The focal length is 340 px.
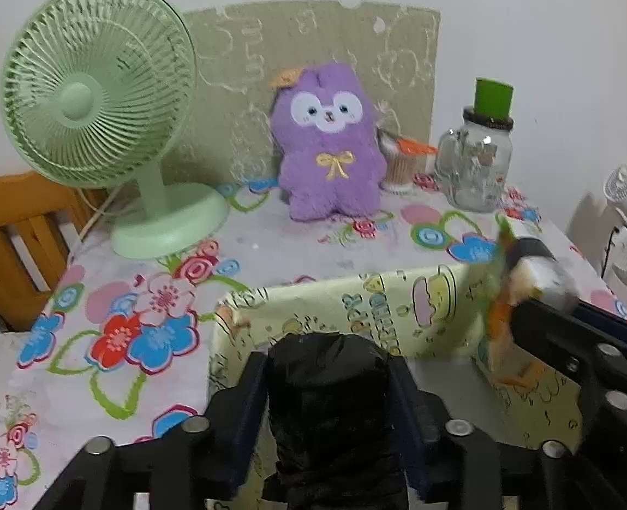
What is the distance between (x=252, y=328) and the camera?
0.19 m

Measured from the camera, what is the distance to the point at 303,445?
3.75 inches

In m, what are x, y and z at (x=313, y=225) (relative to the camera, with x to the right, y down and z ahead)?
(0.000, -0.037, 0.419)

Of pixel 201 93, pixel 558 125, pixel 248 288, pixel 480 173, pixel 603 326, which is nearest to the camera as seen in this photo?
pixel 603 326

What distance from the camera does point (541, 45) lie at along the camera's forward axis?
15.96 inches

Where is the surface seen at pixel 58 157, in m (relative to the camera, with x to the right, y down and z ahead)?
(-0.249, -0.099, 0.247)

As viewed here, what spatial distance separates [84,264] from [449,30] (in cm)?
62.8

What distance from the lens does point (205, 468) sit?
0.06m

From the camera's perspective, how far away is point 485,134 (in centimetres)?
37.4

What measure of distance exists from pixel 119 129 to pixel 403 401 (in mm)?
303

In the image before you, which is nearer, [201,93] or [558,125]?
[201,93]

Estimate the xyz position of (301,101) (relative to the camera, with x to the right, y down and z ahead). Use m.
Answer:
(-0.016, -0.196, 0.397)

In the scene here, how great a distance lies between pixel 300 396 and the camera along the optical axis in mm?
96

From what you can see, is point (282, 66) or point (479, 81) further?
point (282, 66)

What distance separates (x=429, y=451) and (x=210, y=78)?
1.657 ft

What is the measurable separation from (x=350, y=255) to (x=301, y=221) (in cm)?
9.0

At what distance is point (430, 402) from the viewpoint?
0.09 metres

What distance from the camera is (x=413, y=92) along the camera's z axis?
469mm

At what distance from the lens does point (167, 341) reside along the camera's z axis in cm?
27.7

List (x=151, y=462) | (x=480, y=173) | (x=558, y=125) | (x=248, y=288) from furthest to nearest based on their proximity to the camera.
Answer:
(x=558, y=125) > (x=480, y=173) > (x=248, y=288) > (x=151, y=462)

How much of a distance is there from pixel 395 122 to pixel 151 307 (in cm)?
43.9

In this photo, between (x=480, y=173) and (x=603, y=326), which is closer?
(x=603, y=326)

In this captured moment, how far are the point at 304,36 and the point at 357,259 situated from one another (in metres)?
0.33
